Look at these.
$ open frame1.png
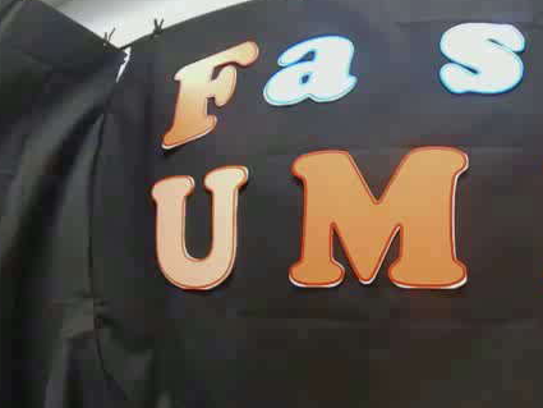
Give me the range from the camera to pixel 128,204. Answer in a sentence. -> The camera is separated from pixel 128,204 by 1256 mm.
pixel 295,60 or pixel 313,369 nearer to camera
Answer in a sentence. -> Between pixel 295,60 and pixel 313,369, the one more in the foreground is pixel 313,369.
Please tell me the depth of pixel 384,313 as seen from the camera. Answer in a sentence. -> The distance from the camera to pixel 384,313 comes out to 799 mm.
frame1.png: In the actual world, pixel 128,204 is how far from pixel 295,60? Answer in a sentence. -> The distance separating pixel 128,204 and pixel 295,60 is roughly 654 mm.
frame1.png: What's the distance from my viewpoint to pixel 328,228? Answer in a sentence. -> The distance from the camera to pixel 328,228 is 888 mm.
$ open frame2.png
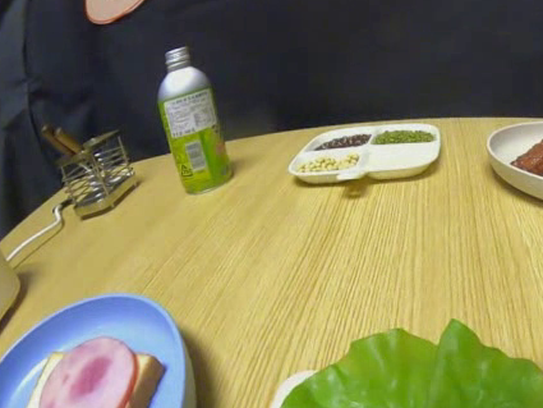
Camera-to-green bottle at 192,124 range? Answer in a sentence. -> In camera coordinates, the green bottle at 192,124 has a depth of 491 mm.
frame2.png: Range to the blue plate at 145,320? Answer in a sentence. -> The estimated depth of the blue plate at 145,320 from the camera is 263 mm.
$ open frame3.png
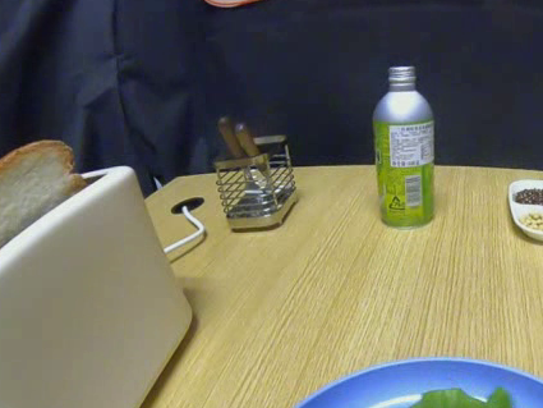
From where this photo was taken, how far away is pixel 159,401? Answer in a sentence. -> The depth of pixel 159,401 is 295 mm.
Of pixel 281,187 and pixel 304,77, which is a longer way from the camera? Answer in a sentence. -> Between pixel 304,77 and pixel 281,187, the one that lies farther from the camera is pixel 304,77.
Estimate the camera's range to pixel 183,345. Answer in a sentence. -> Pixel 183,345 appears at a camera distance of 358 mm.
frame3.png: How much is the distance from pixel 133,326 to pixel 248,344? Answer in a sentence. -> Measured in 3D, the distance from pixel 133,326 to pixel 248,344 is 103 mm.
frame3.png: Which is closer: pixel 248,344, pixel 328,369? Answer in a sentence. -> Between pixel 328,369 and pixel 248,344, the nearer to the camera turns out to be pixel 328,369.
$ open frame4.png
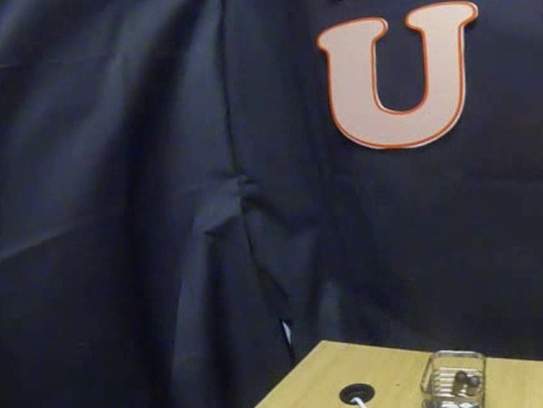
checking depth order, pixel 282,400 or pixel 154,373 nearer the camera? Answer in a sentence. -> Between pixel 154,373 and pixel 282,400, the nearer to the camera turns out to be pixel 282,400.
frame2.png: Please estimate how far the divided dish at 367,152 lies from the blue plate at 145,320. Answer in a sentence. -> The straight-line distance between the divided dish at 367,152 and the blue plate at 145,320 is 310 mm.
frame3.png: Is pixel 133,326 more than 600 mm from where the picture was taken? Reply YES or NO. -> NO.
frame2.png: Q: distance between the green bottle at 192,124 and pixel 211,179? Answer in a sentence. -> The distance of the green bottle at 192,124 from pixel 211,179 is about 85 mm.
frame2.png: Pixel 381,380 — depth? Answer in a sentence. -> From the lens, pixel 381,380 is about 150 mm away.
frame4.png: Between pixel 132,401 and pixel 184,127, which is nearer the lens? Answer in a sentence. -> Between pixel 184,127 and pixel 132,401, the one closer to the camera is pixel 132,401.
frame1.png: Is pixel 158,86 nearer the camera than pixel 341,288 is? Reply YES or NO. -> NO.
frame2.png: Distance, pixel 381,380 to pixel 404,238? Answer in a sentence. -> A straight line from pixel 381,380 to pixel 404,238 would be 174 mm long.
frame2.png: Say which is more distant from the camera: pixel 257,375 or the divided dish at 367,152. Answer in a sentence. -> In terms of distance to the camera, between pixel 257,375 and the divided dish at 367,152 the larger belongs to the divided dish at 367,152.
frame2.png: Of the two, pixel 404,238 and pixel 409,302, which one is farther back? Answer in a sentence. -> Seen from the camera, of pixel 404,238 and pixel 409,302 the further one is pixel 404,238.
